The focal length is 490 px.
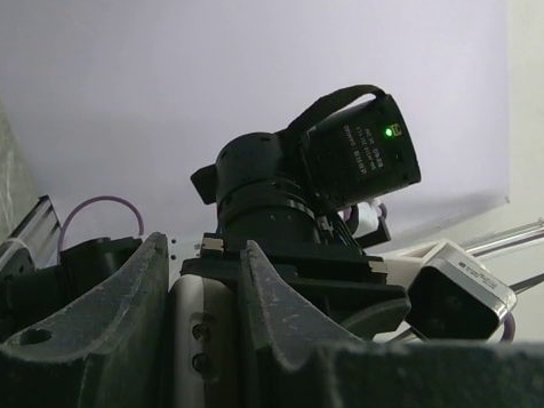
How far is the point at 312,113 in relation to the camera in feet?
1.007

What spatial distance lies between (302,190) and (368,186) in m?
0.037

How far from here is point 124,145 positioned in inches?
30.15

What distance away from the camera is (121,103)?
74.6 cm

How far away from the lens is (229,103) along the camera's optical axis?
0.787m

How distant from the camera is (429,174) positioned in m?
0.964

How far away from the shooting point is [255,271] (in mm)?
114

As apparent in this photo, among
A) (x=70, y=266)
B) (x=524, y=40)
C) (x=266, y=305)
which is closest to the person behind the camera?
(x=266, y=305)

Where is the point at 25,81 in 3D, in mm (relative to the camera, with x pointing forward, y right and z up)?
(703, -369, 183)

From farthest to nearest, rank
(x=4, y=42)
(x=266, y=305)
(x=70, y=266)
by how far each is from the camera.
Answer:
(x=4, y=42)
(x=70, y=266)
(x=266, y=305)

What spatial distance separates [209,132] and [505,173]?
0.598 m

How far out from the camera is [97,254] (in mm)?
463

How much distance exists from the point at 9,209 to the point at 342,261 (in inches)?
20.51

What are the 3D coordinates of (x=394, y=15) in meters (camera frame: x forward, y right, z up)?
(0.822, 0.201, 0.311)

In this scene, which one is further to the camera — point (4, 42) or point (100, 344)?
point (4, 42)

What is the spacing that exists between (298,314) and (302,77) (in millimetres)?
754

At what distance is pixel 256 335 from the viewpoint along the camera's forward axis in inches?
3.32

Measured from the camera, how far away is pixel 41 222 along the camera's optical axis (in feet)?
2.306

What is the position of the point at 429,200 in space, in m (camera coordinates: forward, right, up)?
(0.978, 0.300, 0.007)

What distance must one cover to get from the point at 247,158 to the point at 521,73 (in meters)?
0.854

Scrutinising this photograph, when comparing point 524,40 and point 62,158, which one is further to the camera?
point 524,40

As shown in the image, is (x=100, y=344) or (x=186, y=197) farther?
(x=186, y=197)

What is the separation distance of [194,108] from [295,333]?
2.383ft
